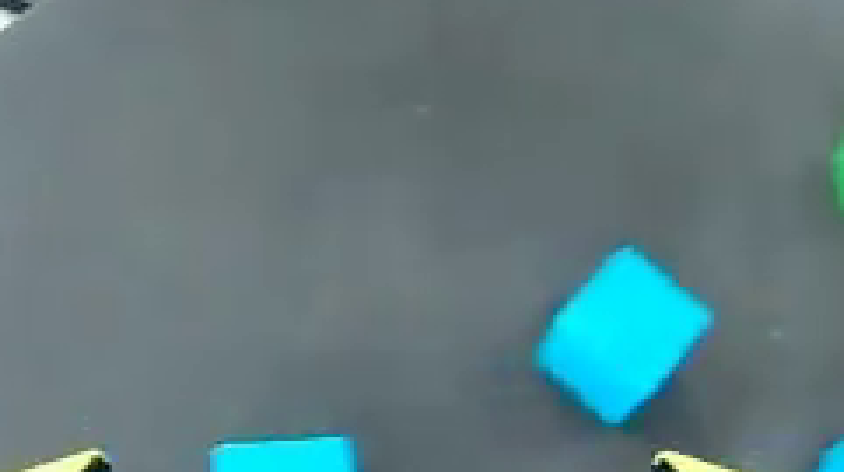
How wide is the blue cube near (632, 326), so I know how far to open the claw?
Just about 41 millimeters.
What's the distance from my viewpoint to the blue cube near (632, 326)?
About 177 millimeters from the camera.
